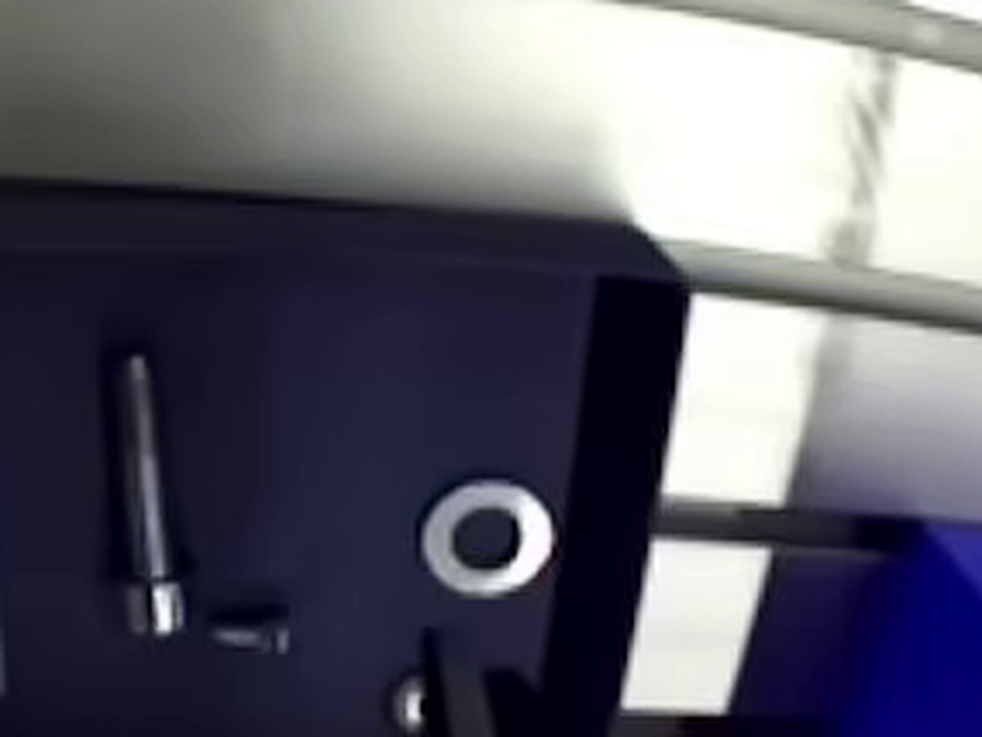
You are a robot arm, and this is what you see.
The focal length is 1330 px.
What would you say the width of the washer at pixel (494, 494) is? Roughly is fine.
1 inch
How far off is the washer at pixel (494, 494) from whoever took this picture?
A: 19 inches
B: 9 inches
B
